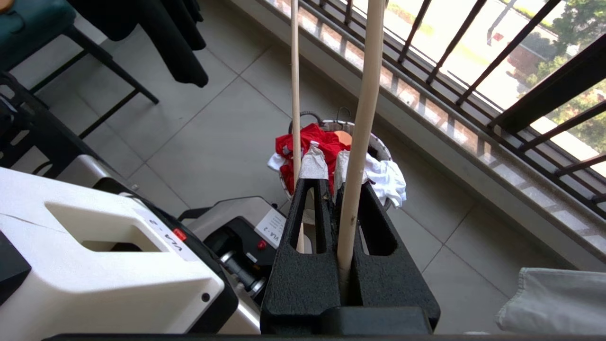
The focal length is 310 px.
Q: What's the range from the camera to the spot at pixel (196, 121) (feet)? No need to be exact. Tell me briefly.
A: Estimated at 5 feet.
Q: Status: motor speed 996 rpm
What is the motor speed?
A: The motor speed is 996 rpm.
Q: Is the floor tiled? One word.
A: Yes
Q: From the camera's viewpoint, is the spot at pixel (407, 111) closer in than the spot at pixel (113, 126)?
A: yes
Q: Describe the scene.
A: A black gripper with two long wooden sticks points down toward a basket of red and white cloth on a grey tiled floor. White and black equipment is on the left, and a window with dark bars runs along the right, with greenery outside.
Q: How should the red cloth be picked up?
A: Pinch a loose fold and lift slowly.
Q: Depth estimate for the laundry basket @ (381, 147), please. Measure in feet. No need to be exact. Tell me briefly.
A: I'd say 3 feet.
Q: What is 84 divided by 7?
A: It is 12.
